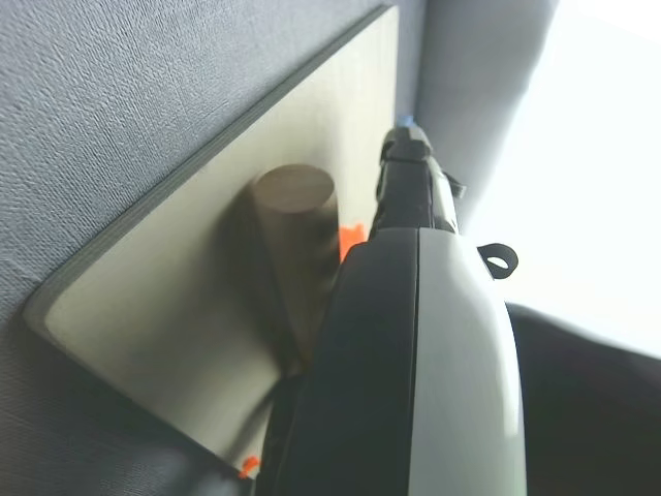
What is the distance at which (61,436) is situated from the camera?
0.07 meters

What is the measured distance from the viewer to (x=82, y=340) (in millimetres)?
66

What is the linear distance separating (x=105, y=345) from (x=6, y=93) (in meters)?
0.05

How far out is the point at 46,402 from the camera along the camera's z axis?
65 millimetres

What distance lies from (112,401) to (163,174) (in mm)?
55

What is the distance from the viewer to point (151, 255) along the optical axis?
0.08 metres

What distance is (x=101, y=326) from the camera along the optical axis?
0.07 metres

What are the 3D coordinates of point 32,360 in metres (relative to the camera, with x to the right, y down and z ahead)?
(-0.059, 0.018, 0.061)

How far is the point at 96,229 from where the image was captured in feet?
0.22

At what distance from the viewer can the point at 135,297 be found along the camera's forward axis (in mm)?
76

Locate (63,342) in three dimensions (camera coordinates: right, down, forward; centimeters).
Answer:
(-5.5, 1.5, 6.3)

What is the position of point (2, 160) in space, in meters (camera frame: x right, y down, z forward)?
(-0.053, -0.016, 0.050)

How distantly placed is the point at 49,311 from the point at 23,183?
0.02m

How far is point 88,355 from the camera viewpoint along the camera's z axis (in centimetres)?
6.9

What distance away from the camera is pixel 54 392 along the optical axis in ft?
0.22
